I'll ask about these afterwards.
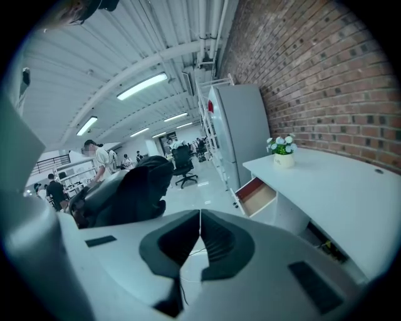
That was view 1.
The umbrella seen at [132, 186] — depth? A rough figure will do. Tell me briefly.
4 inches, roughly.
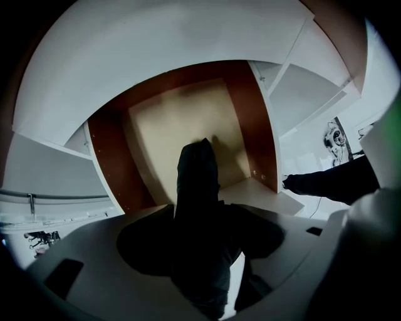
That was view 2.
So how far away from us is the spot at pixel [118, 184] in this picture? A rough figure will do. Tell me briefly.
Roughly 5 inches.
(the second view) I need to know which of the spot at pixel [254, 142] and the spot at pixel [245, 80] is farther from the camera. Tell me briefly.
I'd go with the spot at pixel [254, 142].
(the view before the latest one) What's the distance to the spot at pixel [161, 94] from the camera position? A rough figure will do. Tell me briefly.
Maybe 101 inches.
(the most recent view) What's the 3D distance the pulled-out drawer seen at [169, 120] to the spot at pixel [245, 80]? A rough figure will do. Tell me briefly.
roughly 7 inches
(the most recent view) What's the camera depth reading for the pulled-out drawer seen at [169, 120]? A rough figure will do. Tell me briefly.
Somewhere near 8 inches.
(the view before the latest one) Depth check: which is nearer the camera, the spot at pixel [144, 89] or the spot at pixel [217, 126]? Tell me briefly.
It's the spot at pixel [217, 126].
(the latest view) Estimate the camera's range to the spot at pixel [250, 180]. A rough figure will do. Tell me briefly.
9 inches or so.
